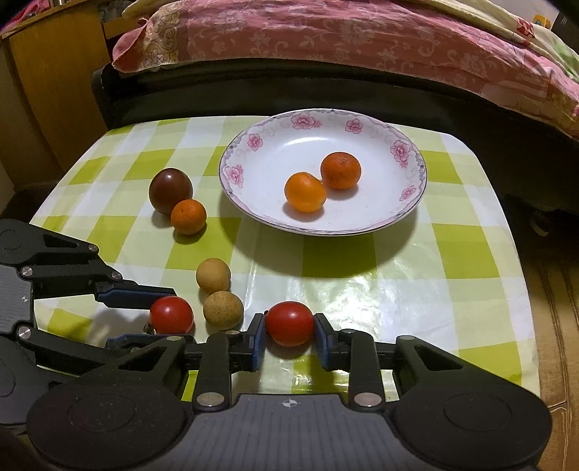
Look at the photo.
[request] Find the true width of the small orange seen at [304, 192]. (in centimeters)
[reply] 3.4 cm
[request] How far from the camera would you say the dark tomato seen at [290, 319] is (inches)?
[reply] 5.5 in
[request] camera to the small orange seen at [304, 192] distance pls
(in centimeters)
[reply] 20.3 cm
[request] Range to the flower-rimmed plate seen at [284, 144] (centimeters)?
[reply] 26.9 cm
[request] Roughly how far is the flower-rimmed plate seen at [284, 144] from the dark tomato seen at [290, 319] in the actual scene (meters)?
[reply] 0.200 m
